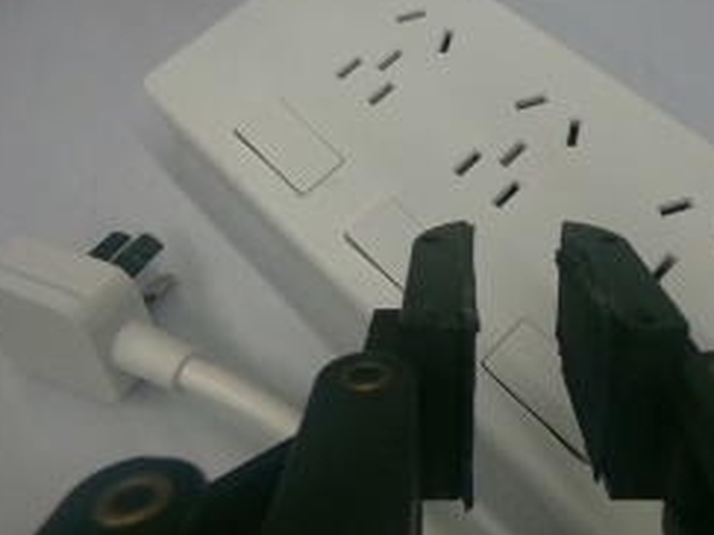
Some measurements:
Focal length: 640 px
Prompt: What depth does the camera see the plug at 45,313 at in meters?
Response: Approximately 0.152 m.

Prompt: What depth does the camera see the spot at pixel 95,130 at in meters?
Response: Approximately 0.212 m.

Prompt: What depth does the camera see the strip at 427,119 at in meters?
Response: Approximately 0.158 m.

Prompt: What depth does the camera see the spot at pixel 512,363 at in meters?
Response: Approximately 0.131 m.

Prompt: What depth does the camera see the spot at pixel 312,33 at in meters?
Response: Approximately 0.177 m.

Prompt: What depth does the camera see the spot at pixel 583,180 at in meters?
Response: Approximately 0.142 m.

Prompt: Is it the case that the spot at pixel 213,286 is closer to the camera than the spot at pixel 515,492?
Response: No.

